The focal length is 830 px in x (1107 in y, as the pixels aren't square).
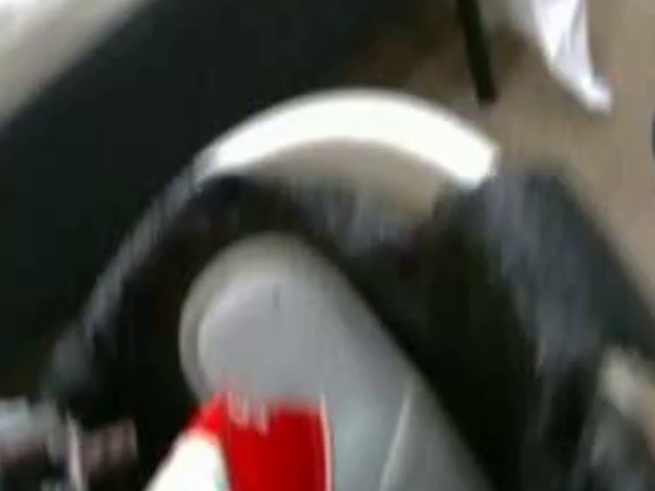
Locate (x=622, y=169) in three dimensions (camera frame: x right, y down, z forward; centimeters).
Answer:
(30.5, -6.2, 88.0)

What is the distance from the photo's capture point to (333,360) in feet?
1.273

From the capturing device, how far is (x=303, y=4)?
30.97 inches

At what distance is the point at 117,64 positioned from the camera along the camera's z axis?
70.5 cm

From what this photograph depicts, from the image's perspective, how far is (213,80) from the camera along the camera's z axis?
0.774 m

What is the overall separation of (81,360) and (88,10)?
0.344 meters

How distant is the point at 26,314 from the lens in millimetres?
774

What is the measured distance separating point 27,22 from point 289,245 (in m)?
0.360

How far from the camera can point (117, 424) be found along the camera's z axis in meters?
0.396

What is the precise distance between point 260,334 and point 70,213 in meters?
0.414

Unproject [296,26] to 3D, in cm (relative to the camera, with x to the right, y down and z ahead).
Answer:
(-3.1, -16.2, 79.4)

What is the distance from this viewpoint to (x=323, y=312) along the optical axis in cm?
38.7

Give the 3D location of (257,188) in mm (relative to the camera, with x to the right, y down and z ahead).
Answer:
(-32, -21, 378)

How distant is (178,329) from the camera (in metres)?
0.395

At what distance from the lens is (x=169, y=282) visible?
15.28 inches
